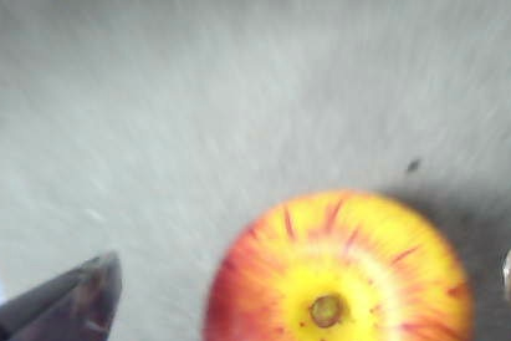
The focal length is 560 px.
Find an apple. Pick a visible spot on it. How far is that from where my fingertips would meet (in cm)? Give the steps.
Where the fingertips would meet: at (317, 265), depth ≈ 13.4 cm
Apple: at (340, 309), depth ≈ 12.6 cm
Ahead = object depth - fingertip depth = 12.6 - 13.4 = -0.8 cm
Right of the fingertips ≈ 0.5 cm
Down from the fingertips ≈ 0.8 cm
Total distance = √(ahead² + right² + down²) = √((-0.8)² + 0.5² + 0.8²) = 1.2 cm
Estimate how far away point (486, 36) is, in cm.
20.0
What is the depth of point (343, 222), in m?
0.133
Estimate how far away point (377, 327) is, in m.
0.124
